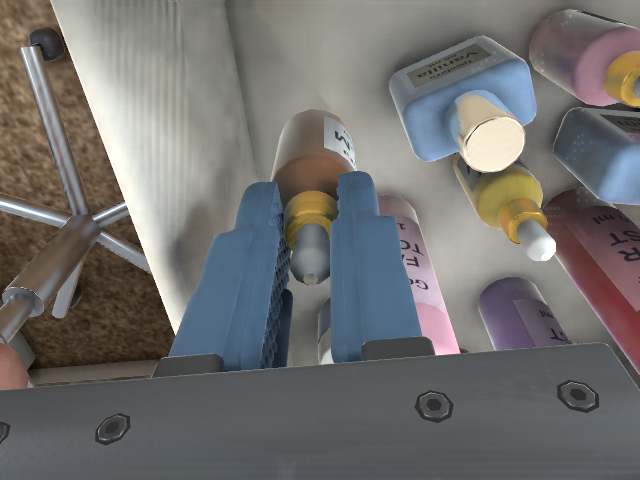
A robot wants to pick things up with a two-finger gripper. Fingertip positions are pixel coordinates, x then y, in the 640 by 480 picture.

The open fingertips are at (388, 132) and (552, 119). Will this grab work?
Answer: Yes

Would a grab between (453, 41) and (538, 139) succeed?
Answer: Yes

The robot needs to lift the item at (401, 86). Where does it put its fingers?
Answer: [[390, 136], [552, 72]]

